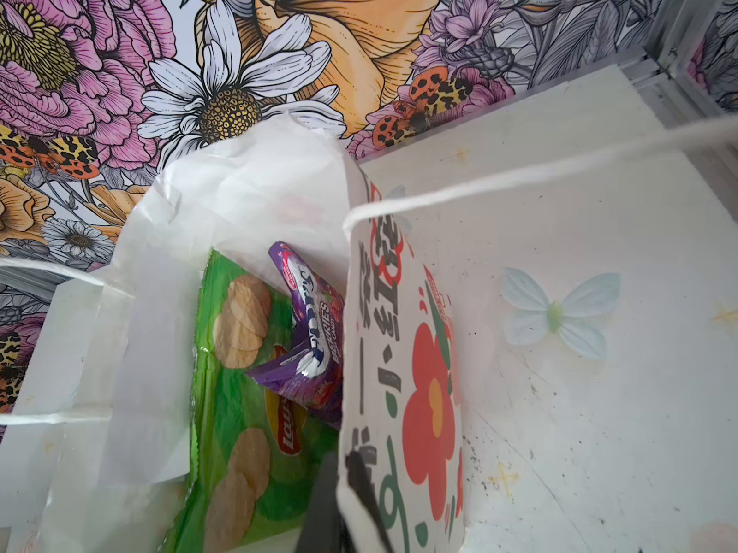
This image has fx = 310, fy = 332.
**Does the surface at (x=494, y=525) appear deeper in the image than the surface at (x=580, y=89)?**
no

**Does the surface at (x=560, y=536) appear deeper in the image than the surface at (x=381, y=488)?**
yes

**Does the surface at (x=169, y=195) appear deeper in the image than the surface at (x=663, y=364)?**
no

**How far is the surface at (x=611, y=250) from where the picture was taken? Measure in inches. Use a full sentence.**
In camera coordinates, the surface at (x=611, y=250) has a depth of 13.5 inches.

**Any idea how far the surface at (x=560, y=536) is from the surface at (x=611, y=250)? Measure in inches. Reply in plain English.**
Straight-line distance, the surface at (x=560, y=536) to the surface at (x=611, y=250): 10.0 inches.

